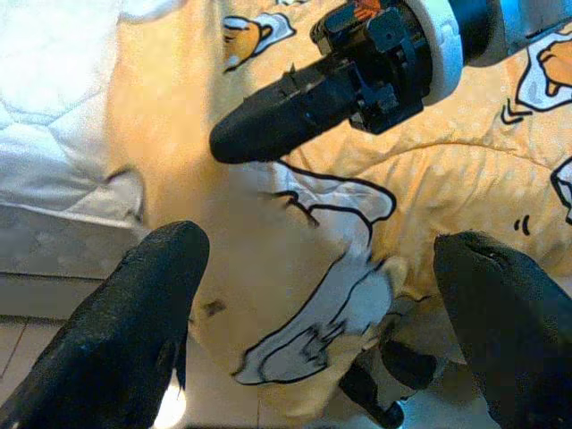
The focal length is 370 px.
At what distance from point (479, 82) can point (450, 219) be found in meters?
0.18

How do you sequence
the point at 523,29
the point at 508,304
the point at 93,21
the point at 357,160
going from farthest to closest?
1. the point at 93,21
2. the point at 357,160
3. the point at 523,29
4. the point at 508,304

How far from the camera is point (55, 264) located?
55.7 cm

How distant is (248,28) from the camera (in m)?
0.46

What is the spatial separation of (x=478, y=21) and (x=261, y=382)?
15.41 inches

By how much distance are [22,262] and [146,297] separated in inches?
24.44

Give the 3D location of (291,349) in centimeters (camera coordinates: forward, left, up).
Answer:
(39.9, -0.3, -14.4)

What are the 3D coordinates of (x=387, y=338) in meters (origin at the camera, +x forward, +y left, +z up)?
(0.661, -0.179, -0.219)

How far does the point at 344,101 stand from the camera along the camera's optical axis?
0.17 metres

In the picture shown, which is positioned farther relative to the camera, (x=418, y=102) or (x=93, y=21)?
(x=93, y=21)

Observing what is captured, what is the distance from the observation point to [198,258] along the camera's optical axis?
0.10 m

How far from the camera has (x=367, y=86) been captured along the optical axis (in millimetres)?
163

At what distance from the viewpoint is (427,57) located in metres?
0.15

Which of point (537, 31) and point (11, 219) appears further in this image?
point (11, 219)

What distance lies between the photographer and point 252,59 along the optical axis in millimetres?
432

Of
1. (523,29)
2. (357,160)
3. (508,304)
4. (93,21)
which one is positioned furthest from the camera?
(93,21)

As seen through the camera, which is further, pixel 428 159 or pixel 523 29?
pixel 428 159

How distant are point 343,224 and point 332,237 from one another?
21 mm

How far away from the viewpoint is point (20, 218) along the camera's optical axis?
1.486ft

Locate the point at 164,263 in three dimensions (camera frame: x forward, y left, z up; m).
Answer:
(0.076, 0.026, -0.009)

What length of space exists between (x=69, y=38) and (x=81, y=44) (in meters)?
0.02

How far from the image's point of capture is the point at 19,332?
78.5 centimetres

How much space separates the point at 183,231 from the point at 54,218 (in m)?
0.44
